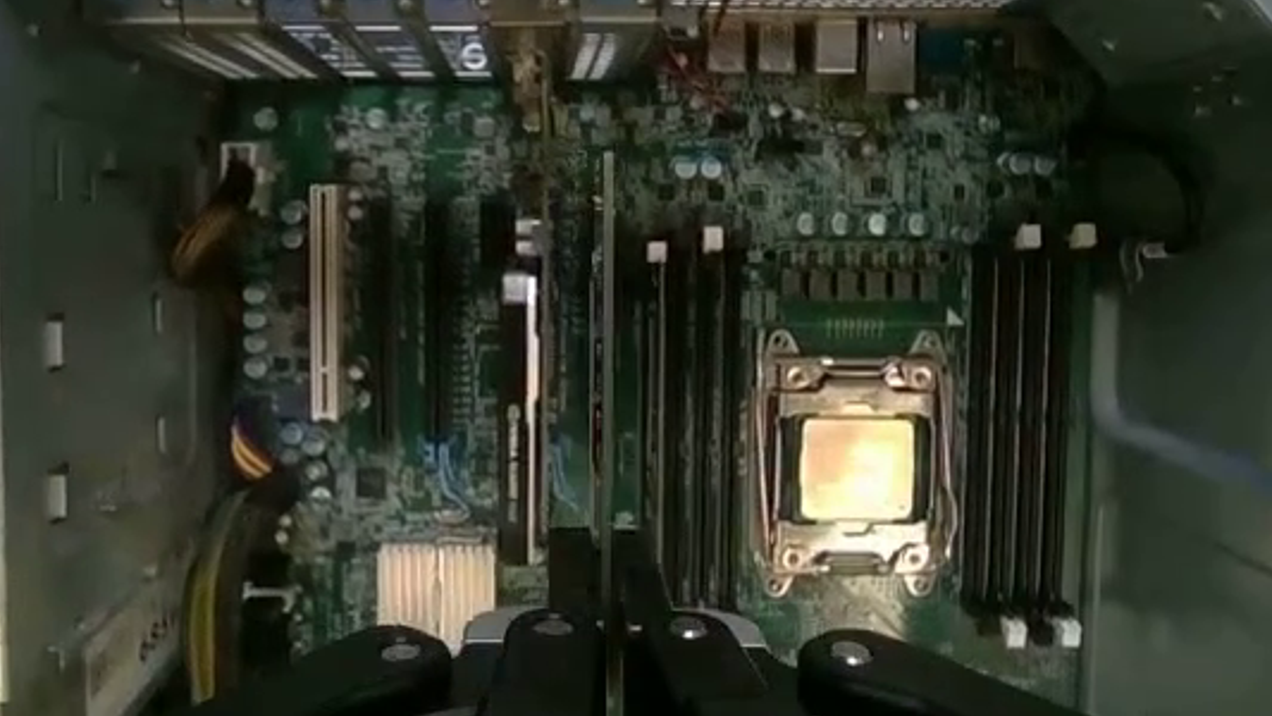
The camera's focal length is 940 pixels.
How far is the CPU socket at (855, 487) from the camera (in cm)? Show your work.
True size: about 8.2 cm
Endpoints: (853, 360), (857, 575)
Size in the image = sqrt((857 - 853)^2 + (575 - 360)^2) = 215 px
Depth = focal length * true size / size in the image = 940 * 8.2 / 215 = 35.9 cm
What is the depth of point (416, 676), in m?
0.096
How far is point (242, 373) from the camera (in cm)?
35.5
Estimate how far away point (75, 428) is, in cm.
24.4
